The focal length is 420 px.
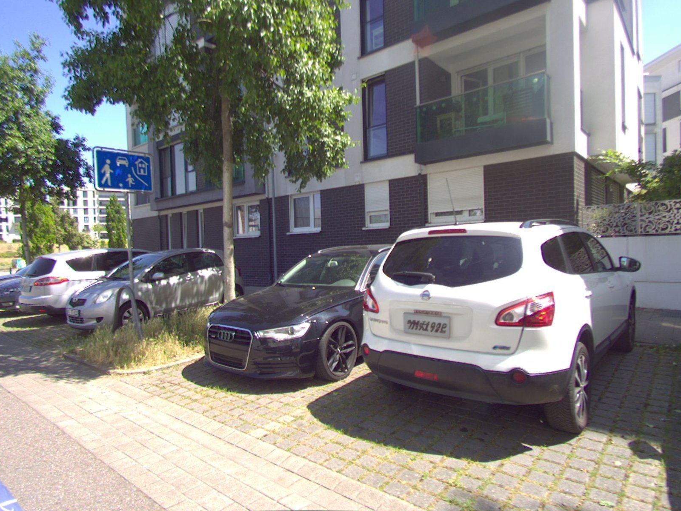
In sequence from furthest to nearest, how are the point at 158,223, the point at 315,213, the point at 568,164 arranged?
the point at 158,223, the point at 315,213, the point at 568,164

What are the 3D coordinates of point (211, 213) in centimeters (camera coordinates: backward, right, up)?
(-1656, -515, 163)

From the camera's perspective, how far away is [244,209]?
1616cm

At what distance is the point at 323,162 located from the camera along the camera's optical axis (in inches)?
313

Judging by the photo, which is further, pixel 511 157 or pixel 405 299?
pixel 511 157

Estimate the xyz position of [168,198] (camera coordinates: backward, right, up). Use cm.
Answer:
(-1819, -756, 244)

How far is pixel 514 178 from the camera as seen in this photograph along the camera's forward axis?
377 inches

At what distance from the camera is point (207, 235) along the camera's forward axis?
16836mm

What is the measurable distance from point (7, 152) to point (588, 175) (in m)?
17.5

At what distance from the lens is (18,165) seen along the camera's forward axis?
14.0m

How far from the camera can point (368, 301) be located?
3.77 meters

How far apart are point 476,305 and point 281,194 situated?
11.5 m

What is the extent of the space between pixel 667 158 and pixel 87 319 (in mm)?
11260

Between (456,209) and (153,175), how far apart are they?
6891 millimetres

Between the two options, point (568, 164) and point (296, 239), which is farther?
point (296, 239)

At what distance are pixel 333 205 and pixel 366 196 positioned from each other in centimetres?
119

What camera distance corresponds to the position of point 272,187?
14249 millimetres

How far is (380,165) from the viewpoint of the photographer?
38.1 ft

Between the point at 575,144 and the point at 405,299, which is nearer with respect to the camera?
the point at 405,299

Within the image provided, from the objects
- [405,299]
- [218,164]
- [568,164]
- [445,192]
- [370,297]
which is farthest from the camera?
[445,192]

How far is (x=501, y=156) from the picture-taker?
9701mm

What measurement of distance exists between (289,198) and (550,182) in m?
7.72

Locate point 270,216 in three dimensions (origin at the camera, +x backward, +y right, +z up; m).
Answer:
(-14.47, -2.40, 1.30)
